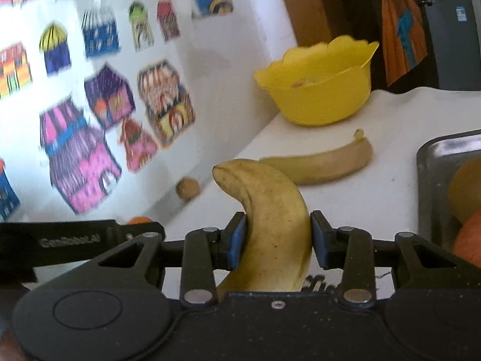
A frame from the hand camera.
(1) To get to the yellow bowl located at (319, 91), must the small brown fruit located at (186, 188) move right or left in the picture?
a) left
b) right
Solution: b)
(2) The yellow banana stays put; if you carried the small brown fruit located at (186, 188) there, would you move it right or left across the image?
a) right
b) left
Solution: a)
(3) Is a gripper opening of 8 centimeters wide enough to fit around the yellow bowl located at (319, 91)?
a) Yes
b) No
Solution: b)
